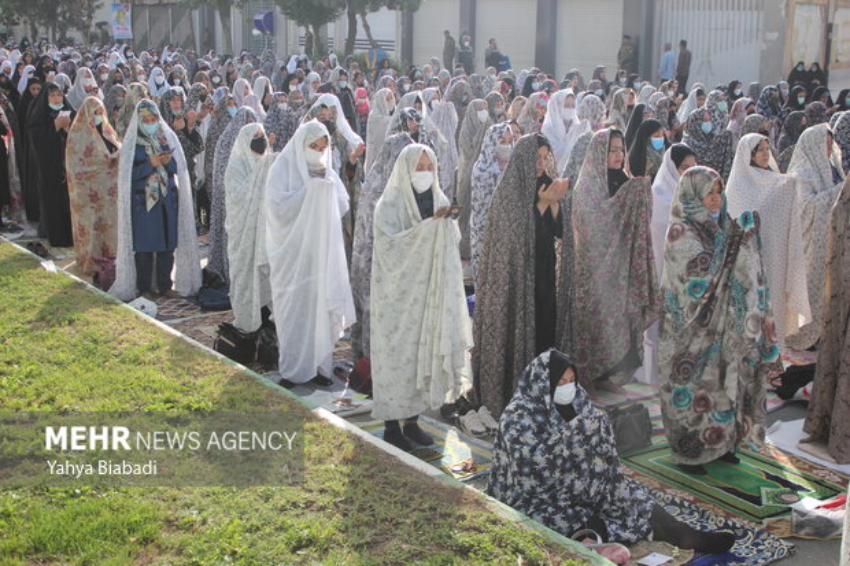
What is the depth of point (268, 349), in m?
7.371
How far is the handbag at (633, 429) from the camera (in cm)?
586.3
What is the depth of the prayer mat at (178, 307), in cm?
891.4
